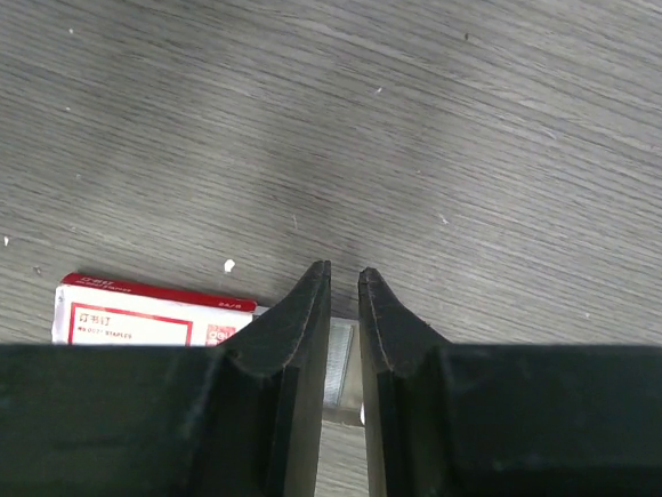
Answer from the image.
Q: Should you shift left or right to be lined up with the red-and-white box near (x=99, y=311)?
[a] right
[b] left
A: b
